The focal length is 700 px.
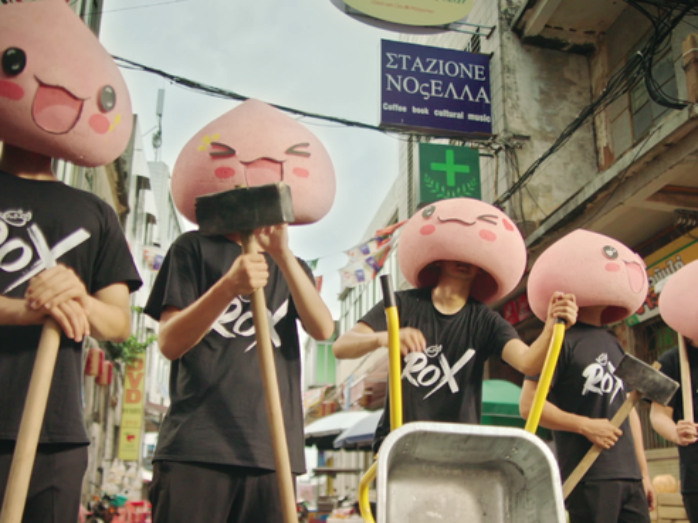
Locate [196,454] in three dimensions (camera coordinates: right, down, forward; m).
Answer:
(-0.44, 0.55, 2.02)

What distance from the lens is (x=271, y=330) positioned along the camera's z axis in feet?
7.50

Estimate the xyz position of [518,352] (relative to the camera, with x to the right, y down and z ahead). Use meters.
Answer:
(0.66, 0.35, 2.71)

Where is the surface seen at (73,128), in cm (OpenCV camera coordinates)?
(-75, -36, 192)

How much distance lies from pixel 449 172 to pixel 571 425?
26.0ft

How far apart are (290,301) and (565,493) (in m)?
1.32

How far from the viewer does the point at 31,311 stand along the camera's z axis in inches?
67.0

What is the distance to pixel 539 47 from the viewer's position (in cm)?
1180

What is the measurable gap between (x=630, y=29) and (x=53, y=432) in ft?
33.9

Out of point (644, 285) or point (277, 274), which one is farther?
point (644, 285)

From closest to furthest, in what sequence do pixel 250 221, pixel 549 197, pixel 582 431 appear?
pixel 250 221 → pixel 582 431 → pixel 549 197

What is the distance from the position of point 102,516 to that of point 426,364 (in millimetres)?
10068

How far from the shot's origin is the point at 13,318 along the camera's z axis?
1.71 m

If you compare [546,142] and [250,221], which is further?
[546,142]

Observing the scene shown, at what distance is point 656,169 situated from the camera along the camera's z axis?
22.8 ft

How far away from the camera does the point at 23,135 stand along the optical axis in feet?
6.14

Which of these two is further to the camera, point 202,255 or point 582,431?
point 582,431

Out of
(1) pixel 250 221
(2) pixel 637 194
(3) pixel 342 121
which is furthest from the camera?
(3) pixel 342 121

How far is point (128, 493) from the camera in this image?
61.8ft

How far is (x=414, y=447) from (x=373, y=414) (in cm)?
1111

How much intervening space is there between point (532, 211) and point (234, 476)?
939 cm

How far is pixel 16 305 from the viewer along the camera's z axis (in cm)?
172

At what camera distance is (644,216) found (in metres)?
8.32
